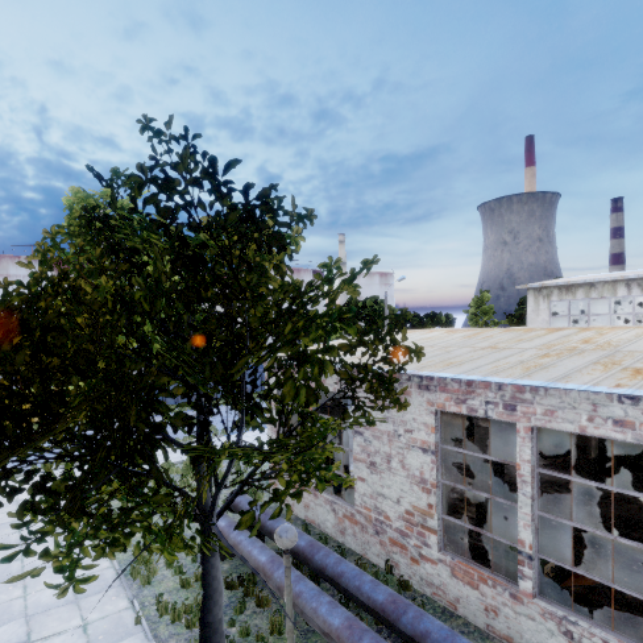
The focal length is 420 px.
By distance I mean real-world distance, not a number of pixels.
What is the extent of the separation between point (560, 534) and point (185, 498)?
7801 millimetres

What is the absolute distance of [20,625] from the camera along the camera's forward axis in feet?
26.4

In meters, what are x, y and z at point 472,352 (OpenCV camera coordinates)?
(3.69, 0.81, 10.83)

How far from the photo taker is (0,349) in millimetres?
3211

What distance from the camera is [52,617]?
8330mm

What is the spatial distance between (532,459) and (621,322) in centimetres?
3962

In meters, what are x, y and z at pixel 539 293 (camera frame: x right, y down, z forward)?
(14.34, -1.75, 29.68)

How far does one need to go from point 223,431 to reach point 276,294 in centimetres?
2020

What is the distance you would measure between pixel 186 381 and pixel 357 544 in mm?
8606

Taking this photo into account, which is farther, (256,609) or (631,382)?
(256,609)

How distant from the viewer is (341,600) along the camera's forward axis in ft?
30.0

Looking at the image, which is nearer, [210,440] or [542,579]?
[210,440]

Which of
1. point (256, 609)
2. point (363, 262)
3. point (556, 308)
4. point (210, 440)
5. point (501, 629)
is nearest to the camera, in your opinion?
point (363, 262)

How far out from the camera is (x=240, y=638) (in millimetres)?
7912

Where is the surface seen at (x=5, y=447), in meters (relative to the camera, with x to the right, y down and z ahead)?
(-2.59, 1.03, 3.17)

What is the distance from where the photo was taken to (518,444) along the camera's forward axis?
7765mm

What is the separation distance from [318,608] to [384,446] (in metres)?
4.04

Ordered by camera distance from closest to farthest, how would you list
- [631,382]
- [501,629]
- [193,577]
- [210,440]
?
1. [210,440]
2. [631,382]
3. [501,629]
4. [193,577]

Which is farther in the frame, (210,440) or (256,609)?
(256,609)

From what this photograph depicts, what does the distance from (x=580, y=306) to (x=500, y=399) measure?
3181 cm

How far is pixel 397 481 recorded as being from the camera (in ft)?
32.7

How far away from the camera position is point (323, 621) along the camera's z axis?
22.6 ft

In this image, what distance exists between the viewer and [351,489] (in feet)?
46.4
